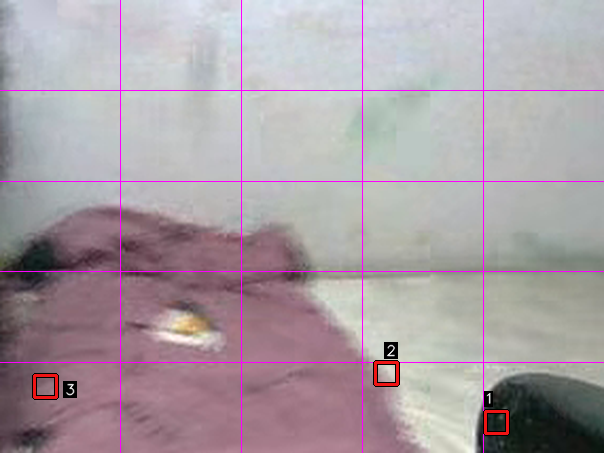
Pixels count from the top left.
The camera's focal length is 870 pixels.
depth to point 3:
99 centimeters
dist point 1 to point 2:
105 centimeters
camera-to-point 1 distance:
10 centimeters
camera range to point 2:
114 centimeters
